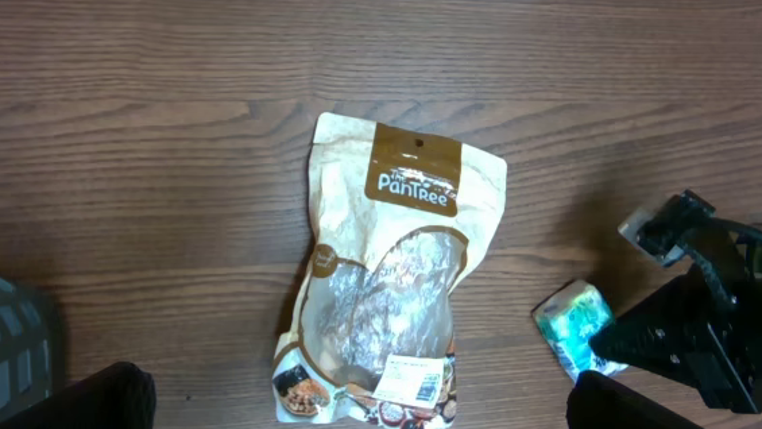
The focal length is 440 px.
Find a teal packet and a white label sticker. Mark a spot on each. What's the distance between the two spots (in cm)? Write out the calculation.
Teal packet: at (573, 313), depth ≈ 34.7 cm
White label sticker: at (412, 381), depth ≈ 31.0 cm
Difference across the image ≈ 14.0 cm
Depth difference = 34.7 - 31.0 = 3.7 cm
Distance = sqrt(difference across the image^2 + depth difference^2) = sqrt(14.0^2 + 3.7^2) = 14.5 cm
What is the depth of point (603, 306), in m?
0.35
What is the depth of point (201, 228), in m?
0.32
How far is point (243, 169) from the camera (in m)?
0.33
